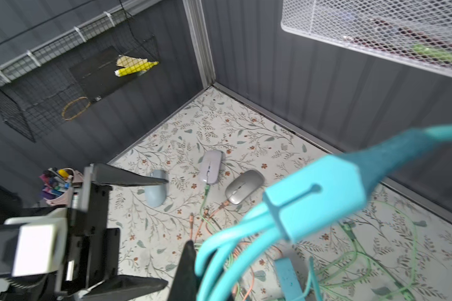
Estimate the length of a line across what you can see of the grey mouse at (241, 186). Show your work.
Real size ≈ 11.5 cm
Edge pixels: (227, 199), (259, 172)
Size in pixels = √((259 − 227)² + (199 − 172)²) = 42 px
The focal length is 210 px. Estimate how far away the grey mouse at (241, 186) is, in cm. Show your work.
Distance = focal length × real size / size in pixels = 210 × 11.5 / 42 = 57.5 cm
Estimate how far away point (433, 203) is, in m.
0.47
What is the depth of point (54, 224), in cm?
14.9
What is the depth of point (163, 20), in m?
0.69
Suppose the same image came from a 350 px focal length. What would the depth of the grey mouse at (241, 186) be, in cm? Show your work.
Distance = focal length × real size / size in pixels = 350 × 11.5 / 42 = 95.8 cm
